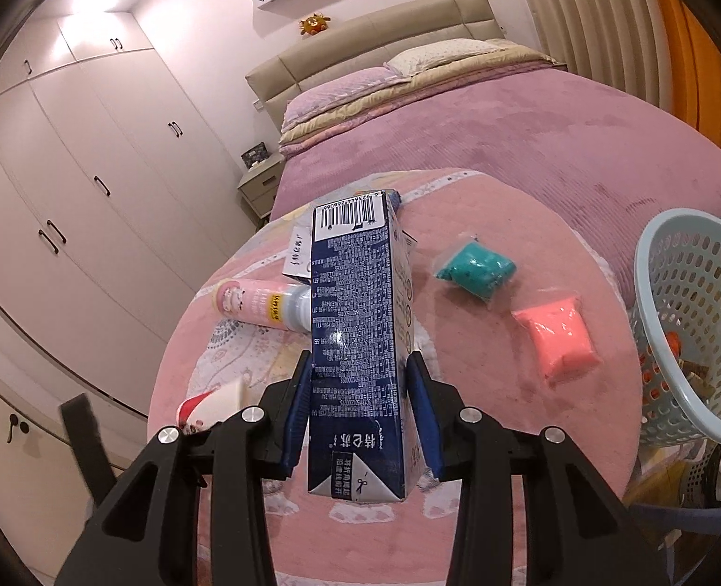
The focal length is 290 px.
| the point at (161, 262) depth from viewpoint | 1.139 m |
| camera range to the point at (173, 199) | 1.317 m |
| the point at (286, 72) depth | 1.508 m |
| range to the point at (508, 115) | 0.781 m |
| distance camera to the point at (463, 72) | 1.134 m |
